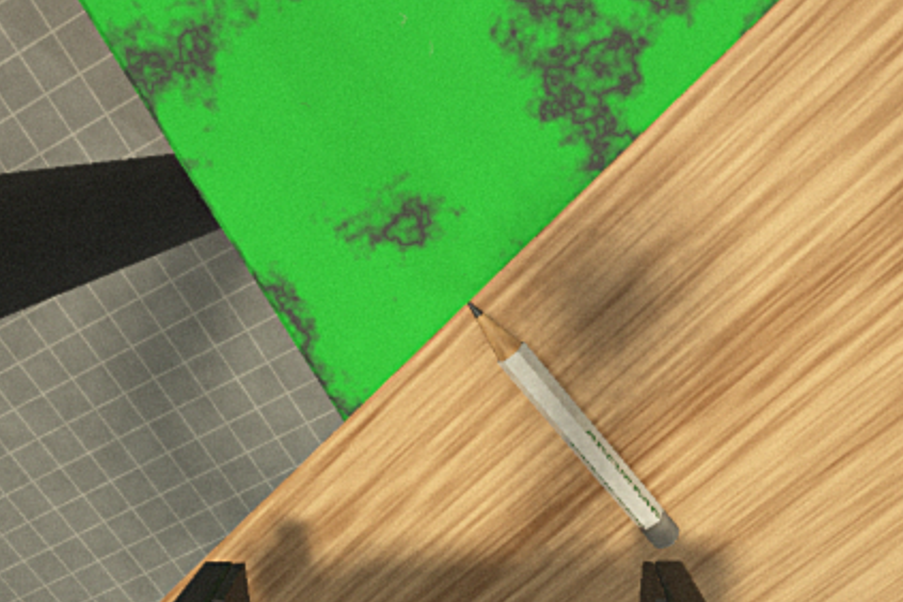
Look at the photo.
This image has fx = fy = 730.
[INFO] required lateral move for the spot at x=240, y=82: left
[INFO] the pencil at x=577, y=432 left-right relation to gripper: right
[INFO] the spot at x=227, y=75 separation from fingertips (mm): 127
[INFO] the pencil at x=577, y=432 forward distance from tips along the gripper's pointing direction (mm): 30
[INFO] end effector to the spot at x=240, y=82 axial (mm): 38
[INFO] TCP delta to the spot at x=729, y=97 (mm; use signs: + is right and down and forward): 64, -107, 36
